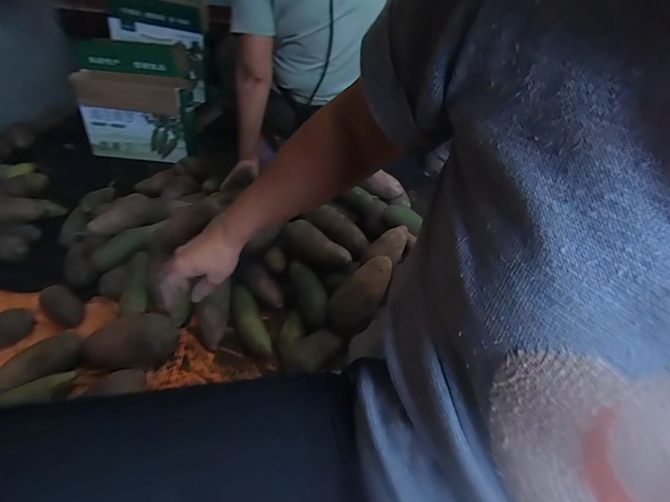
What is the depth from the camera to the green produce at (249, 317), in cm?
77.3
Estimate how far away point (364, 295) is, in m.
0.703
